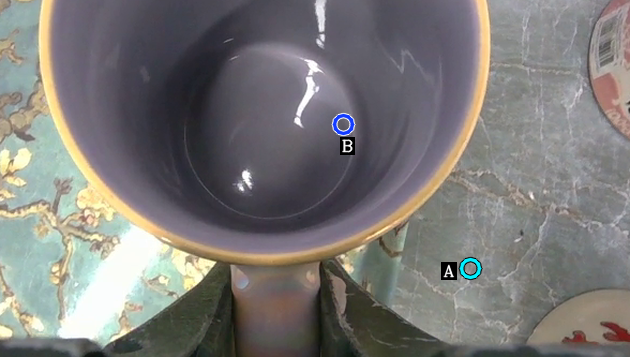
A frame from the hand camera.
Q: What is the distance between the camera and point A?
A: Roughly 8.7 inches
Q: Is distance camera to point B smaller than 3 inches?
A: No
